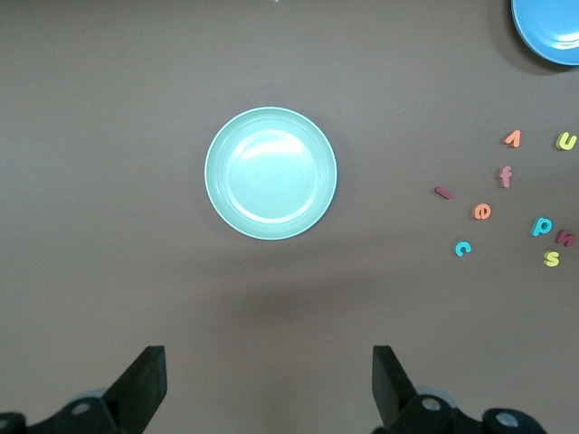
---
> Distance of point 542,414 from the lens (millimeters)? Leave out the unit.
608
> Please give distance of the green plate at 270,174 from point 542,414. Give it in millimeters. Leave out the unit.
628
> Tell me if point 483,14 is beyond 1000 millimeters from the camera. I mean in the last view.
no
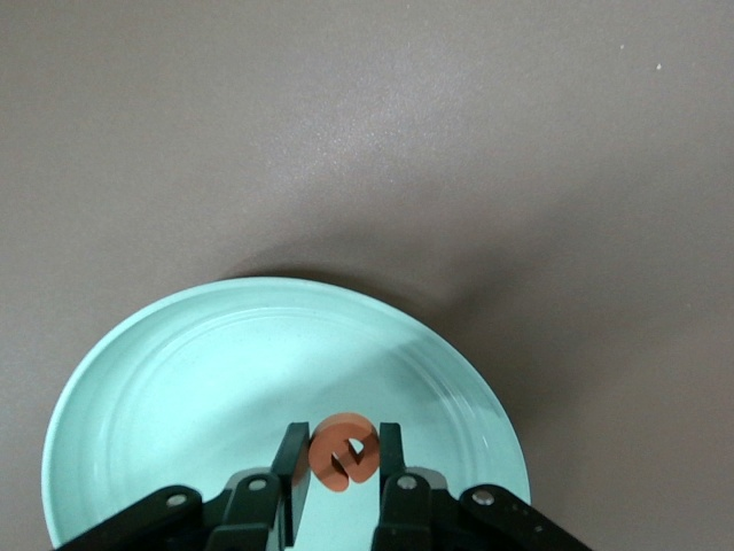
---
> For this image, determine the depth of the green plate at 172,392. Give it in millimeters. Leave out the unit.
189
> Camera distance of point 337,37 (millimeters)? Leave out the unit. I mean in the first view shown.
522
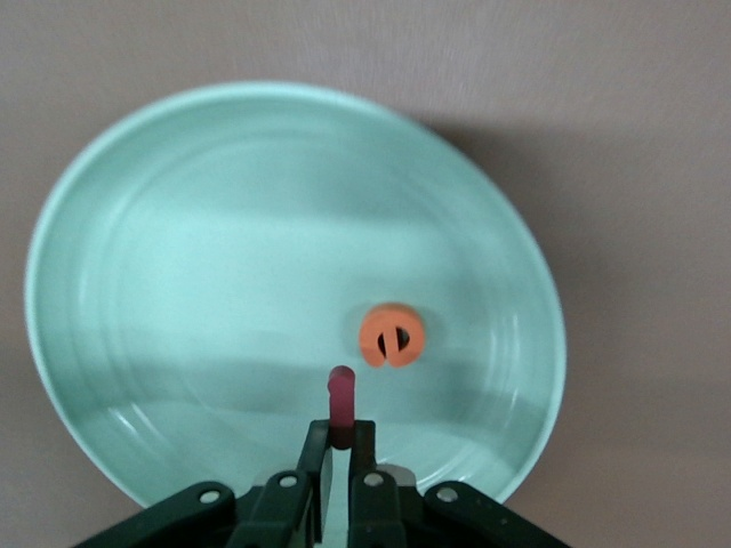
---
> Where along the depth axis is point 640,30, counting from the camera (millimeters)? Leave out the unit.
136
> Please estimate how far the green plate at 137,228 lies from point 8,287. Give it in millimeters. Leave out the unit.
75
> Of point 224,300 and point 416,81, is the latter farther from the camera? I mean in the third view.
no
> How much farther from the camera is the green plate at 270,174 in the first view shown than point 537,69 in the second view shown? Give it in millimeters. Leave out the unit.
376
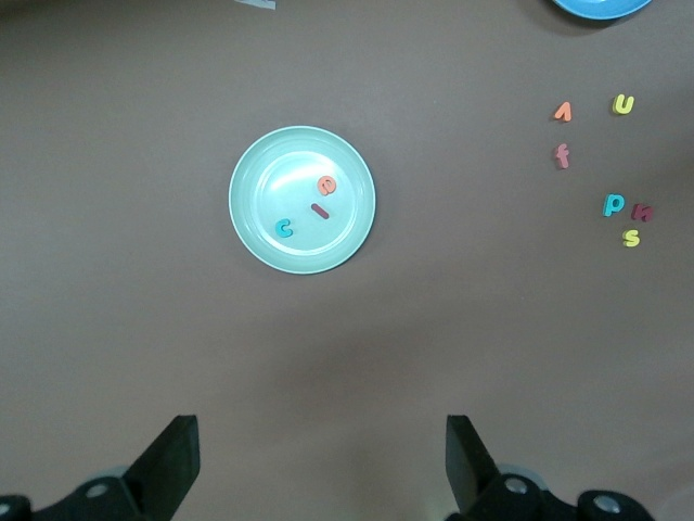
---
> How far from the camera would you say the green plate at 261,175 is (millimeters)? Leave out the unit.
577
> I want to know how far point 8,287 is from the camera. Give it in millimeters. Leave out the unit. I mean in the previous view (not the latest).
186
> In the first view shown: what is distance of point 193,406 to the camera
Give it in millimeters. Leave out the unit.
599
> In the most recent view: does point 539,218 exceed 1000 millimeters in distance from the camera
no
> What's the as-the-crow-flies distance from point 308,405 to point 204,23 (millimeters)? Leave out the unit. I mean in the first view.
639
